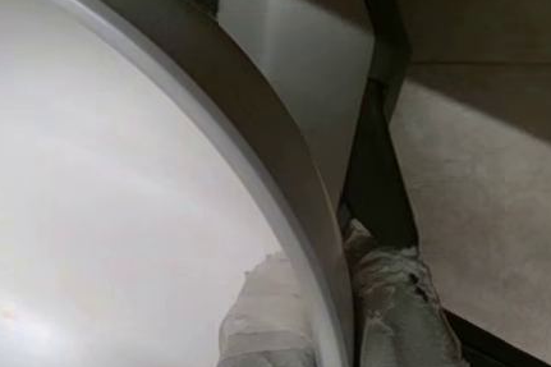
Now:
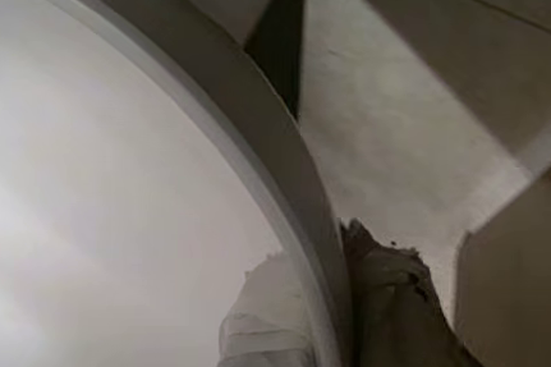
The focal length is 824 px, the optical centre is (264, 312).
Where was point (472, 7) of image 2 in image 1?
out of view
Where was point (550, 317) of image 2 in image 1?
out of view
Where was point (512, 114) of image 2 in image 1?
out of view
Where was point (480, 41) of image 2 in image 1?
out of view
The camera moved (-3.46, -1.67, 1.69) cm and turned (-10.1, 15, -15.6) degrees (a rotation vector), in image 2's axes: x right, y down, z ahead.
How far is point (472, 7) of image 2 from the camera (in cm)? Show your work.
Same point in image 1: out of view, so can't triangulate
Depth ≈ 62.2 cm
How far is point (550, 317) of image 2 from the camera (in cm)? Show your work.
Same point in image 1: out of view, so can't triangulate
Depth ≈ 50.1 cm
